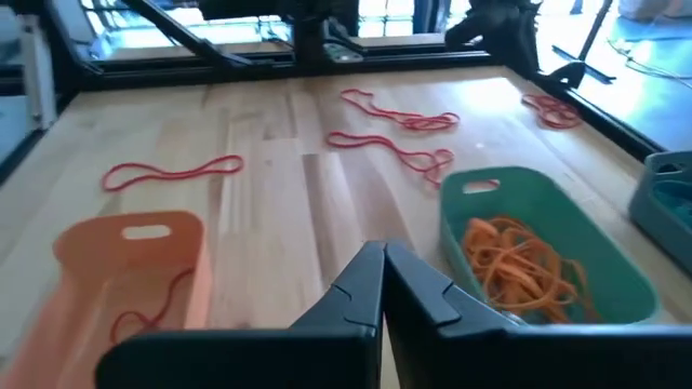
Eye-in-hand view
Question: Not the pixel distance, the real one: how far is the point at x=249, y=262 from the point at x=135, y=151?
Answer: The estimated distance from the point at x=135, y=151 to the point at x=249, y=262 is 232 millimetres.

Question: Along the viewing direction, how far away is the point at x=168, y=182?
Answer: In this image, the depth of the point at x=168, y=182 is roughly 378 millimetres.

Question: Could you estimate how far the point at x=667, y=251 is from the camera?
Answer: In camera coordinates, the point at x=667, y=251 has a depth of 322 millimetres.

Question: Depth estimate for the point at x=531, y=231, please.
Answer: The point at x=531, y=231 lies at roughly 311 millimetres from the camera.

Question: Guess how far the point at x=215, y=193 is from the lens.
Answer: The estimated depth of the point at x=215, y=193 from the camera is 366 millimetres.

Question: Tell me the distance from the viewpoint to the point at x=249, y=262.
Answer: The point at x=249, y=262 lies at roughly 303 millimetres from the camera.

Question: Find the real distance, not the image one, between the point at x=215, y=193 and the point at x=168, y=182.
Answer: Straight-line distance, the point at x=215, y=193 to the point at x=168, y=182: 60 millimetres.

